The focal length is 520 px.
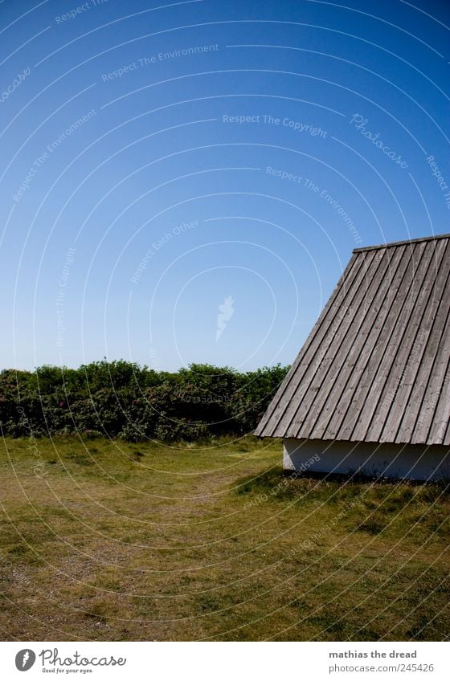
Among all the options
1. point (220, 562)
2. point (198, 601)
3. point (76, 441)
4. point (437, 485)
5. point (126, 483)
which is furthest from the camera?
point (76, 441)

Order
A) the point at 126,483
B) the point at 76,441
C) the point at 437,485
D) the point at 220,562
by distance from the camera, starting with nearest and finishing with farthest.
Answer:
the point at 220,562
the point at 437,485
the point at 126,483
the point at 76,441

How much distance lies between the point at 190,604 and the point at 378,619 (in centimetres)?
218

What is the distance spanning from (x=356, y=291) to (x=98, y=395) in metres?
10.4

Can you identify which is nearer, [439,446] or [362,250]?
[439,446]

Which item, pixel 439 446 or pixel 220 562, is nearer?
pixel 220 562

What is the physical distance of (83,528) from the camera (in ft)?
32.0

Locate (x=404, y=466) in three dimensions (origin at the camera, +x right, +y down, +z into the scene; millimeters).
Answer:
(3752, 2646, 10864)

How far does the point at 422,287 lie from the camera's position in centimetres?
1353

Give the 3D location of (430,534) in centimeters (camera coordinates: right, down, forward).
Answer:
(336, 318, 850)

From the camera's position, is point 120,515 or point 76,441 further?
point 76,441

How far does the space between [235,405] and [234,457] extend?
3.52 meters

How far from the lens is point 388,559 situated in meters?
7.68

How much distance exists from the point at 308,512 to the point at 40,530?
198 inches

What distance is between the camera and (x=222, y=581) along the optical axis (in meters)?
7.06

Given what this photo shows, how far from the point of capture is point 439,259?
13988 mm

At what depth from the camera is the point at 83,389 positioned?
19.8 metres

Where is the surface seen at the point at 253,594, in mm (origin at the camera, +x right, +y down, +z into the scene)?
(358, 3191, 6522)

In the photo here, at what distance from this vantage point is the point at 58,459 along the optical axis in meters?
16.4

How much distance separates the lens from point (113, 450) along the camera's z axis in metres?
17.4

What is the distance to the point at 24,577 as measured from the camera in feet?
23.8

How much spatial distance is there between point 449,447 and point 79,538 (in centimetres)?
733

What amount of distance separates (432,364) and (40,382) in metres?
14.7
